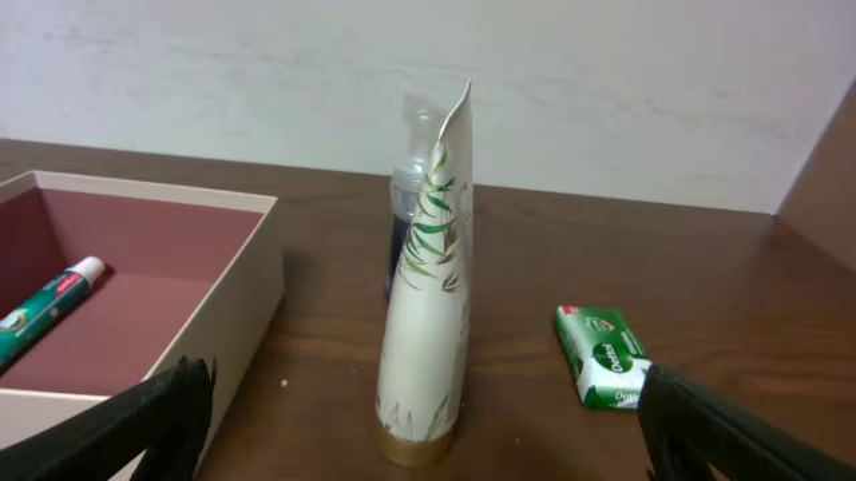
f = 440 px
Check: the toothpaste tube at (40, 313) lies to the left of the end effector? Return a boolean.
true
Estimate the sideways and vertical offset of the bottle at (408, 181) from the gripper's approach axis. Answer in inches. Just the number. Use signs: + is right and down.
[-0.5, 0.9]
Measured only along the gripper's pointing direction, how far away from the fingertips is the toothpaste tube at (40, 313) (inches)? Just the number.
7.0
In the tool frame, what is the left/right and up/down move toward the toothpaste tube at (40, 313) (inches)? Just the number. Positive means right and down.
[-10.6, 4.0]
